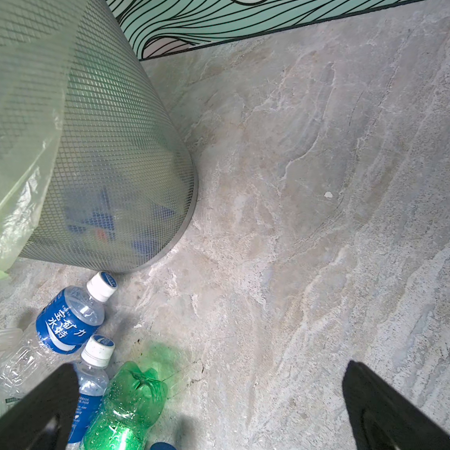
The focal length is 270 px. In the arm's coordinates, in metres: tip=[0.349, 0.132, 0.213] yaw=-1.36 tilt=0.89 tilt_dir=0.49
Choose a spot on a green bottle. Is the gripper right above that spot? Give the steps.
Green bottle: at (136, 395)
Going straight down, the gripper lands at: (271, 352)
Gap right in the image ≈ -0.128 m
Gap up in the image ≈ -0.036 m
Image right, in the arm's axes = (cos(yaw), sin(yaw)) = (cos(-1.36), sin(-1.36)) = (0.209, -0.978)
Image up, in the arm's axes = (-sin(yaw), cos(yaw)) = (0.978, 0.209)
Move = gap right · image right + gap up · image up = -0.128 · (0.209, -0.978) + (-0.036) · (0.978, 0.209) = (-0.062, 0.118) m
Target = tip + move = (0.349, 0.132) + (-0.062, 0.118) = (0.287, 0.250) m
Distance to move = √((-0.062)² + 0.118²) = 0.133 m
Lined up (within 0.02 m)? 0.133 ≥ 0.02, so no
